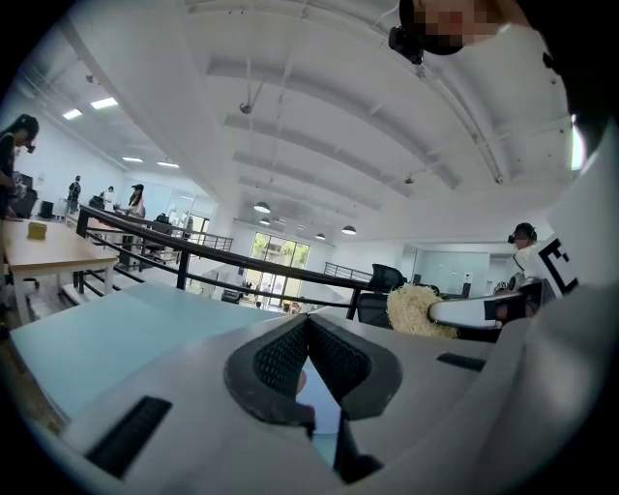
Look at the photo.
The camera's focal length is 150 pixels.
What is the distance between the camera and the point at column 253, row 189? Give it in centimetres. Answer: 558.6 cm
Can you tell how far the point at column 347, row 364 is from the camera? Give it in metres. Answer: 0.062 m
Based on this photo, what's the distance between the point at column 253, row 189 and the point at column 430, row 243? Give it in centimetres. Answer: 650.7 cm
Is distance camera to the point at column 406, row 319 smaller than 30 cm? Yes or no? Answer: Yes
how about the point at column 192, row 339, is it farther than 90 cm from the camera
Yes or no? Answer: No
